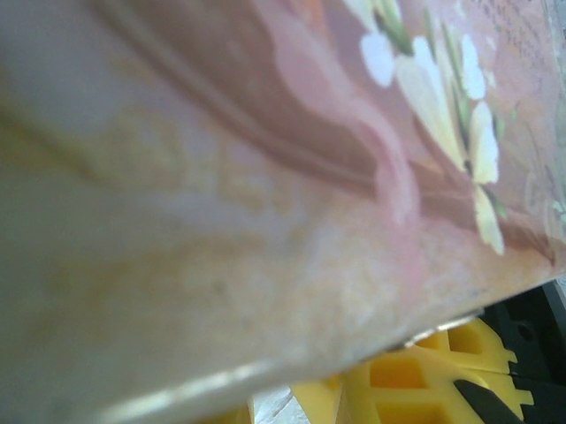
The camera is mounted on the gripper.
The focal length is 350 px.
Could you check if the spot at pixel (552, 357) is closer to the camera than 19 centimeters? (yes/no)
Yes

Is the spot at pixel (450, 382) more than 10 centimeters from where the picture was taken? (yes/no)
No

What distance is the spot at pixel (439, 343) from the camera at?
10.3 centimeters

What is the distance between the spot at pixel (539, 305) and the spot at pixel (459, 337), measured point to point?
3.6 centimeters

If I'm looking through this camera, how far away is the spot at pixel (493, 337)?
10.5 centimeters

depth of the spot at pixel (459, 337)
10.6 centimeters

The spot at pixel (546, 385) is how far from the camera?
9.8 centimeters

